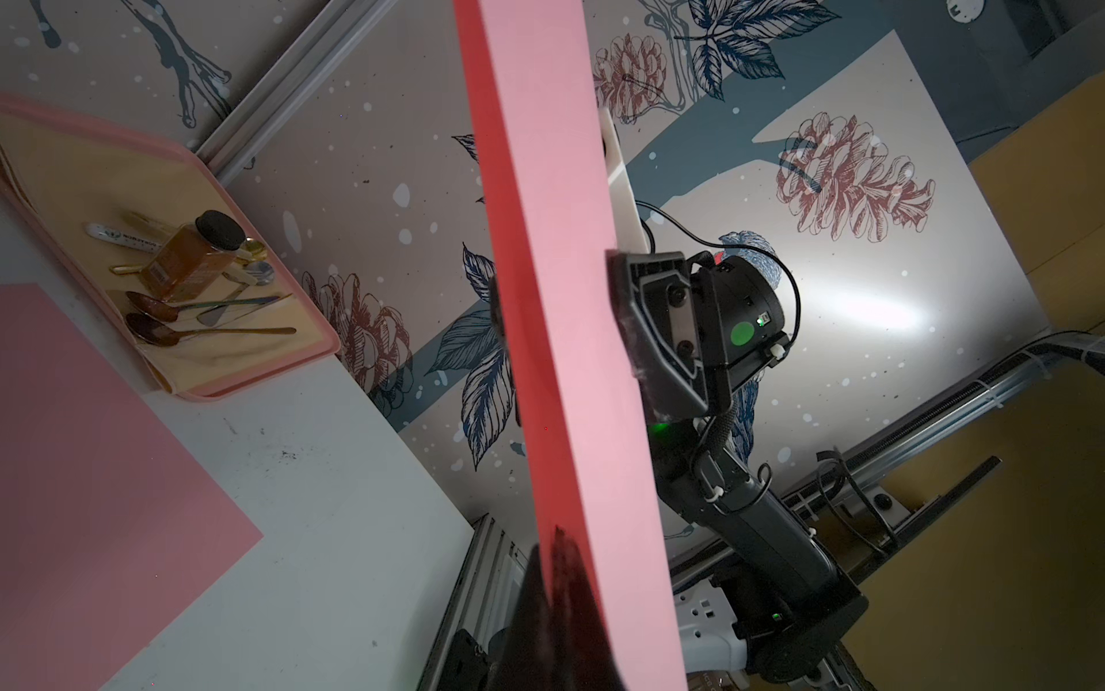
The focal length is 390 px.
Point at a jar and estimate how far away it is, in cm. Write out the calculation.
Position in the image: (193, 257)
Opposite edges: (156, 297), (231, 217)
Apparent size = sqrt((231 - 156)^2 + (297 - 217)^2) = 110 px
Real size: about 11.6 cm
Distance = focal length * real size / apparent size = 390 * 11.6 / 110 = 41.1 cm
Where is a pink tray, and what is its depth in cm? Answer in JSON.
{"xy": [151, 145], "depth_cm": 54.6}
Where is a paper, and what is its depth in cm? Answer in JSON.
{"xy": [124, 531], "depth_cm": 30.5}
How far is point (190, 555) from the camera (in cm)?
33.1
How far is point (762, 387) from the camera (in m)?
0.654
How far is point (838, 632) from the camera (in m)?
0.338
